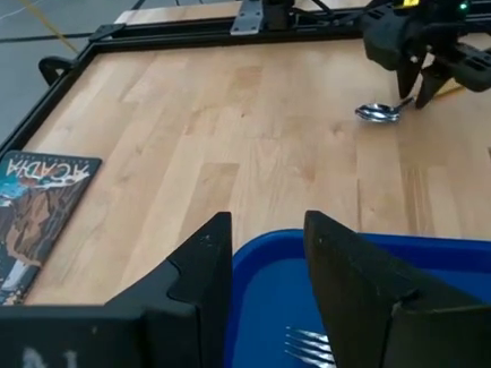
distance, fingertips to the spoon:
40 cm
claw alignment to the fork:
Right by 5 cm, then down by 19 cm
approach-axis distance from the fingertips to the fork:
14 cm
